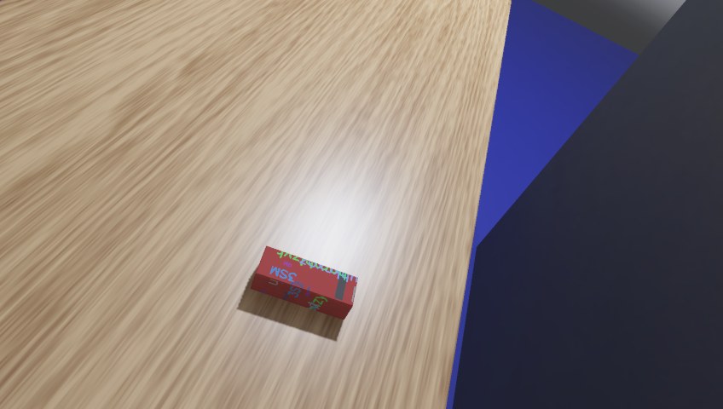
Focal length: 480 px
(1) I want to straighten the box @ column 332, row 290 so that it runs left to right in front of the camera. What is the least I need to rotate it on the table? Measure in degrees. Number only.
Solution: 9
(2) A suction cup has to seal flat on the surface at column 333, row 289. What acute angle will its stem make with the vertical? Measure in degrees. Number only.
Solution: 0
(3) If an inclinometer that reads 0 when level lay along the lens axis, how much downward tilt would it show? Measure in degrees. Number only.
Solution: 42
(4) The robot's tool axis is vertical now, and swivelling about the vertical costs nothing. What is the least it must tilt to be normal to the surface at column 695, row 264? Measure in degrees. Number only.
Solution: 90
